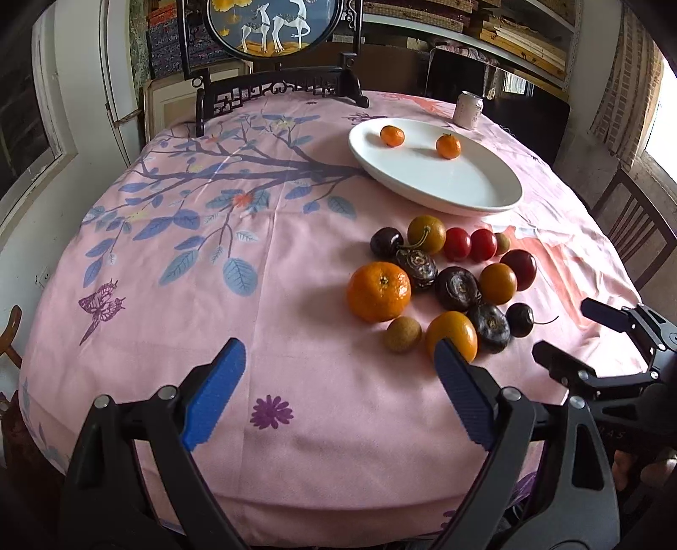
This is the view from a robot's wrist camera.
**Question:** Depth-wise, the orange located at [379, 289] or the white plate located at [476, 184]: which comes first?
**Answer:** orange

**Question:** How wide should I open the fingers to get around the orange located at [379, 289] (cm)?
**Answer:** 4.4

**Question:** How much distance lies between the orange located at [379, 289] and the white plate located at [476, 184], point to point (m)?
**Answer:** 0.263

